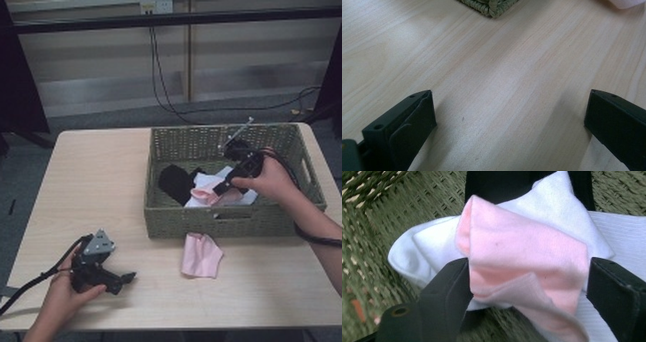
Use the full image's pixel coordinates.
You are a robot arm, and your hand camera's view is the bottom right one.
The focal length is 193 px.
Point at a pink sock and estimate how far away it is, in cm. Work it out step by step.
Position in the image: (524, 259)
Edge pixels: (457, 236), (579, 295)
Size in the image = √((579 - 457)² + (295 - 236)²) = 136 px
Actual size ≈ 9.1 cm
Depth = focal length · actual size / size in the image = 193 · 9.1 / 136 = 12.9 cm
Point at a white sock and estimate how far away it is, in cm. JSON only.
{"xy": [630, 241], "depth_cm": 15.5}
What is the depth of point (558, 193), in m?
0.153
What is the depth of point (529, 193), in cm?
16.0
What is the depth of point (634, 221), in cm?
15.8
